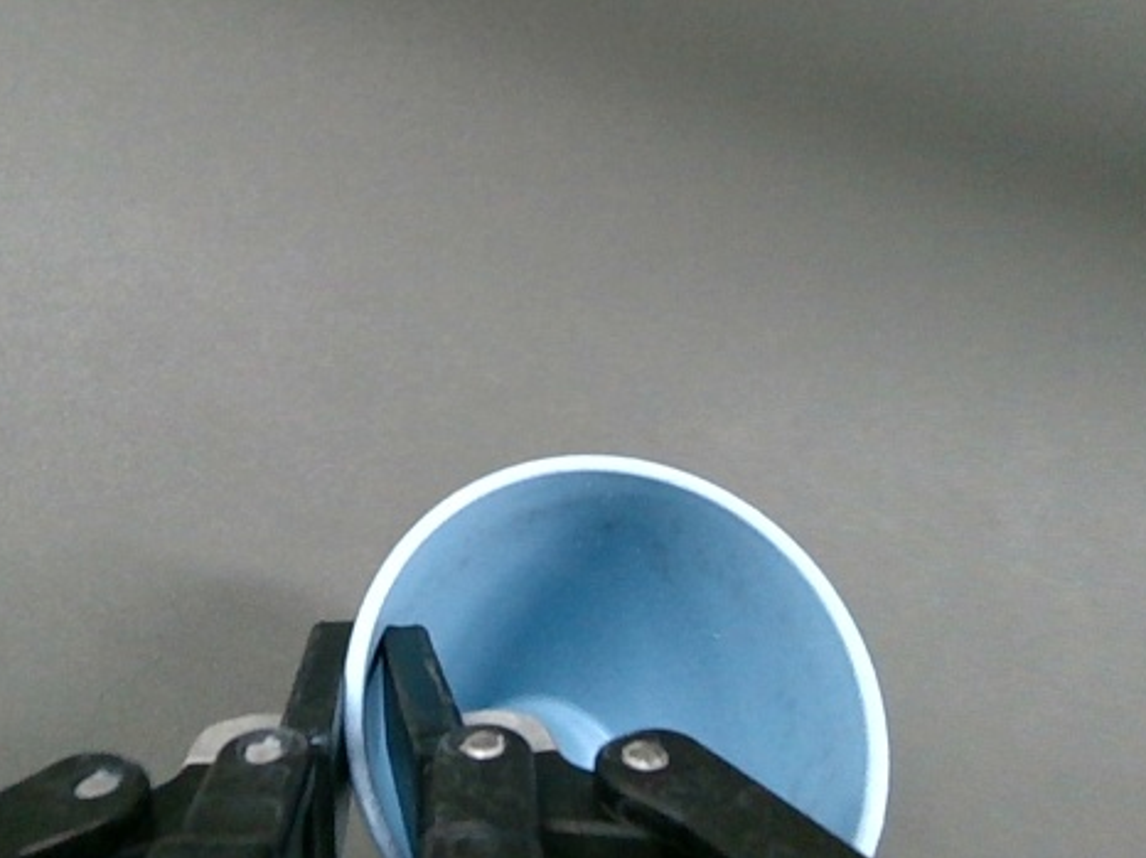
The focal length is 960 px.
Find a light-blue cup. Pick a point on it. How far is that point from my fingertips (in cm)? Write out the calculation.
Where the fingertips would meet: at (380, 722), depth ≈ 16.4 cm
Light-blue cup: at (598, 596), depth ≈ 18.9 cm
Ahead = object depth - fingertip depth = 18.9 - 16.4 = 2.5 cm
Right of the fingertips ≈ 4.2 cm
Down from the fingertips ≈ -1.6 cm
Straight-line distance = √(ahead² + right² + down²) = √(2.5² + 4.2² + (-1.6)²) = 5.1 cm
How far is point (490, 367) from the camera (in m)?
0.301
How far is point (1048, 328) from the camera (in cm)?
31.8
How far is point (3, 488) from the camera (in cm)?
28.0
